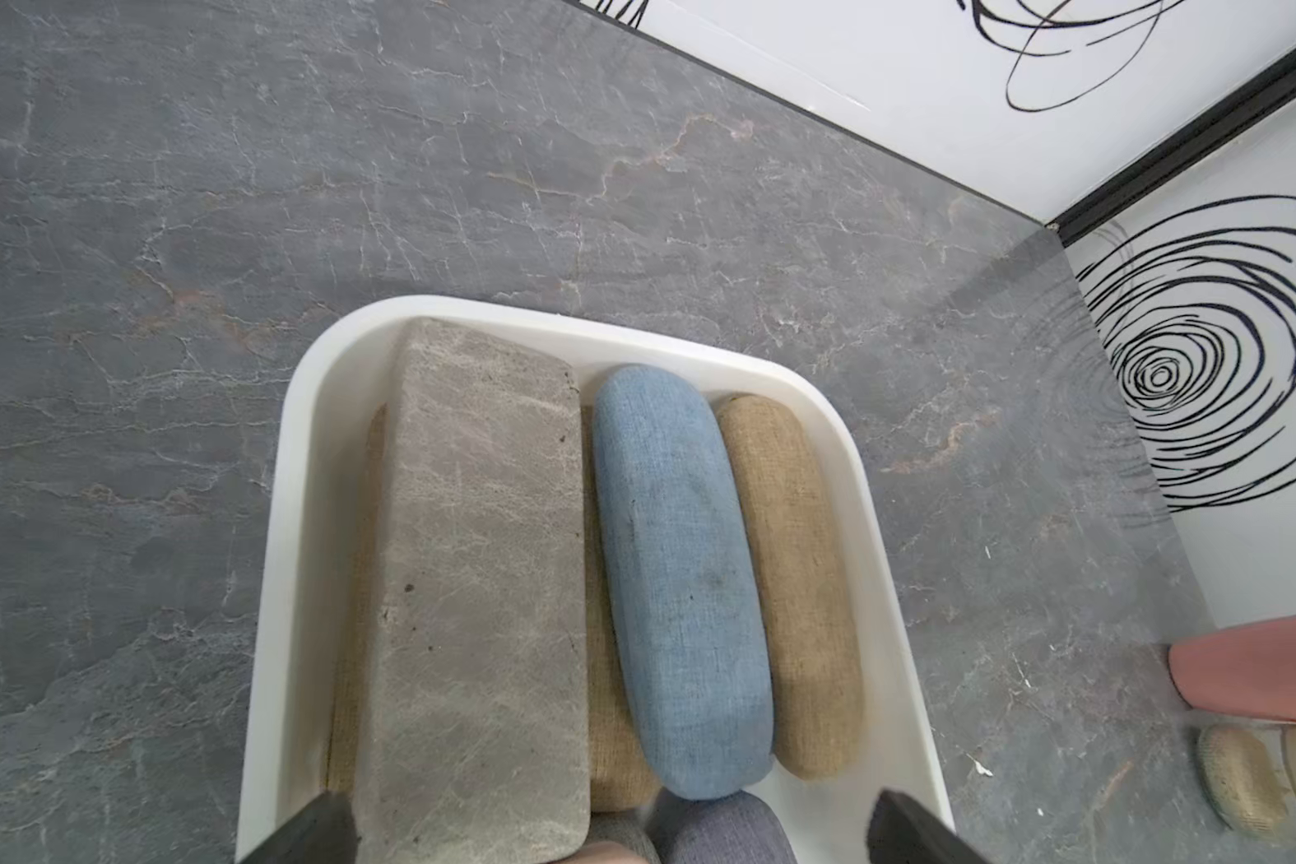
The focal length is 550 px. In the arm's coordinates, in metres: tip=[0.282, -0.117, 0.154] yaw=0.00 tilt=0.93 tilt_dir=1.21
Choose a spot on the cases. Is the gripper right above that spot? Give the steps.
Cases: pixel (672, 581)
Spot straight below the gripper: (504, 780)
Offset right in the image ≈ 0.058 m
Offset up in the image ≈ 0.060 m
Image right, in the arm's axes = (cos(yaw), sin(yaw)) = (cos(0.00), sin(0.00)) = (1.000, 0.000)
Image up, in the arm's axes = (-sin(yaw), cos(yaw)) = (0.000, 1.000)
Move = offset right · image right + offset up · image up = 0.058 · (1.000, 0.000) + 0.060 · (0.000, 1.000) = (0.058, 0.060) m
Target = tip + move = (0.282, -0.117) + (0.058, 0.060) = (0.340, -0.057) m
Length of the move = √(0.058² + 0.060²) = 0.083 m
Lined up (within 0.02 m)? 0.083 ≥ 0.02, so no
